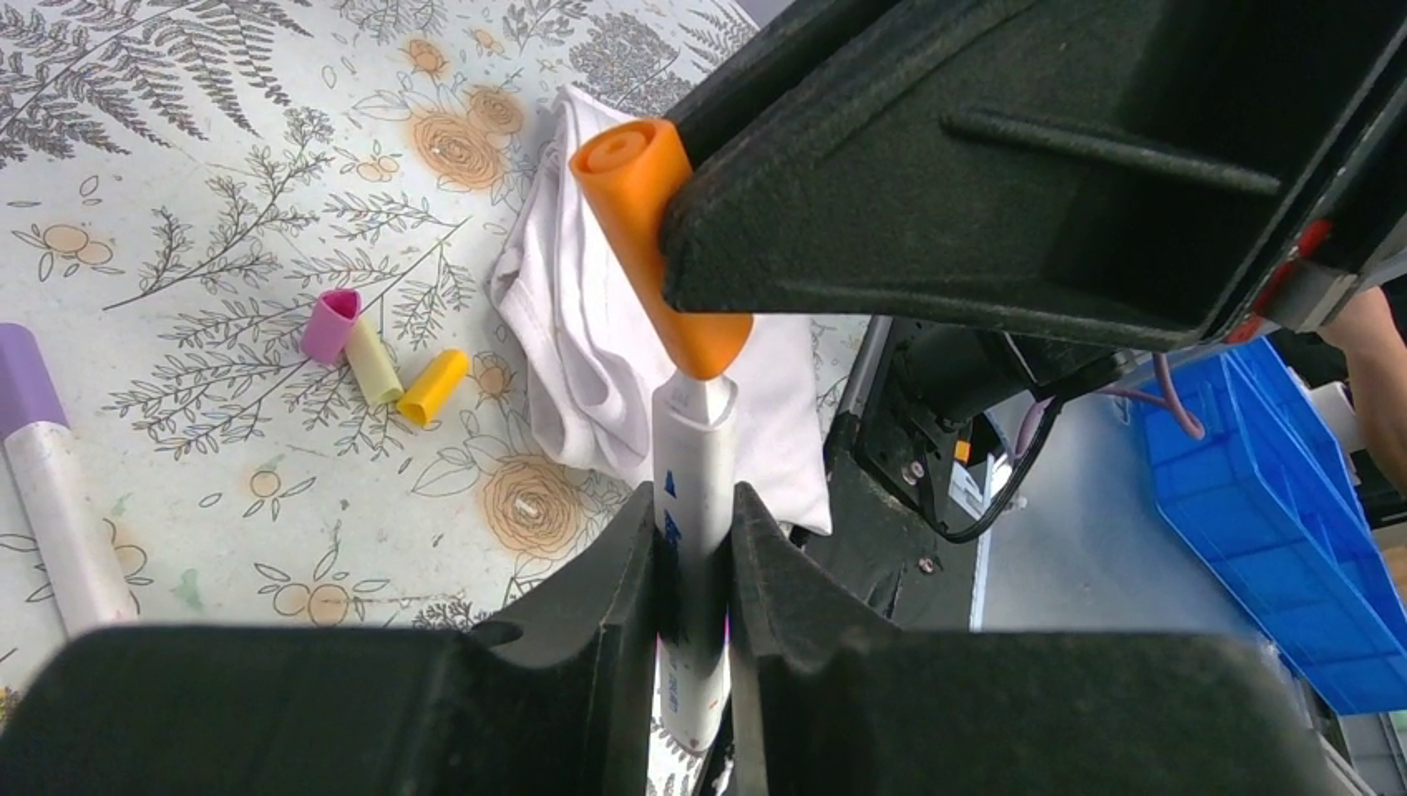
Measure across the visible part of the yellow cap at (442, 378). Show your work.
Real size ~ 3.1 cm
Endpoints: (409, 418), (463, 354)
Apparent size = sqrt((463 - 409)**2 + (418 - 354)**2) = 84 px
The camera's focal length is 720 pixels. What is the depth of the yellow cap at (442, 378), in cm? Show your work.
Distance from the camera = focal length * real size / apparent size = 720 * 3.1 / 84 = 26.6 cm
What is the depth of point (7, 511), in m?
0.177
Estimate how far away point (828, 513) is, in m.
0.352
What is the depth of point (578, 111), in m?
0.336
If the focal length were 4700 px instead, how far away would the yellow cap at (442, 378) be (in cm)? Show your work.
Distance from the camera = focal length * real size / apparent size = 4700 * 3.1 / 84 = 173.5 cm
